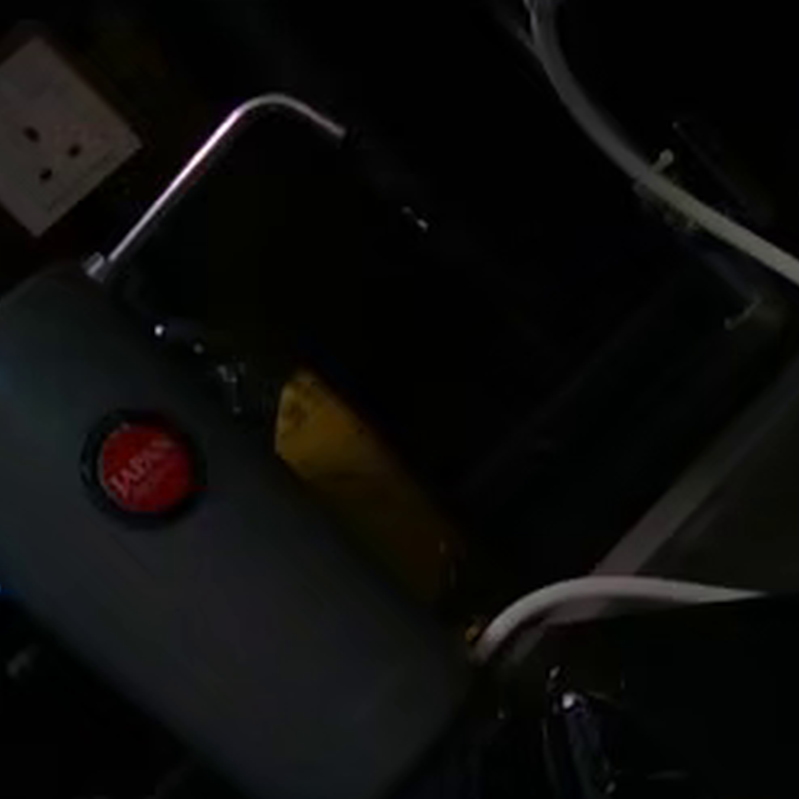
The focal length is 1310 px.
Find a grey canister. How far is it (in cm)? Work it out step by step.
Pixel: (82, 473)
Edges: (85, 661), (270, 457)
Span in pixels = √((270 - 85)² + (661 - 457)²) = 275 px
Physical span ≈ 11.1 cm
Distance from the camera = focal length · physical span / span in pixels = 1310 · 11.1 / 275 = 52.9 cm
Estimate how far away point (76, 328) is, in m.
0.513
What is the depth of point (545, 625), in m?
0.601
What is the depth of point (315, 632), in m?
0.525
